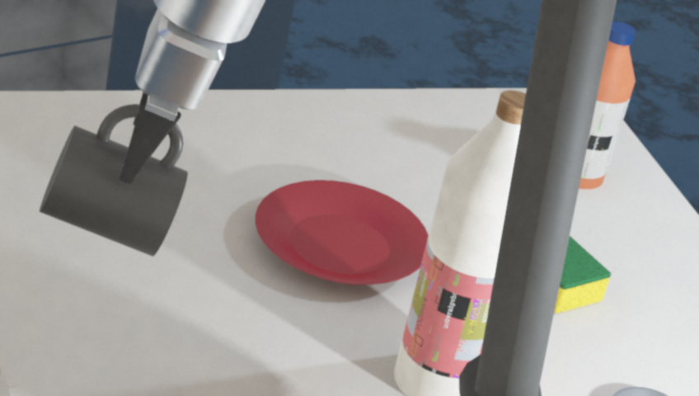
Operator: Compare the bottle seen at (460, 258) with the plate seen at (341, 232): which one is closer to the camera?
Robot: The bottle, by the look of it.
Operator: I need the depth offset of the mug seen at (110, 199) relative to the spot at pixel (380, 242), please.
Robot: I'd say -0.54 m.
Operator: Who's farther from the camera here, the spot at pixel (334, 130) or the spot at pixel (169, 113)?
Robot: the spot at pixel (334, 130)
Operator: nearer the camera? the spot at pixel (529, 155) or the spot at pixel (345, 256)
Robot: Pretty sure it's the spot at pixel (529, 155).
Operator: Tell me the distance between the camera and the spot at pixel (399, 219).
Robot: 1.81 m.
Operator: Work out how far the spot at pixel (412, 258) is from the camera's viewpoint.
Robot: Around 1.75 m.
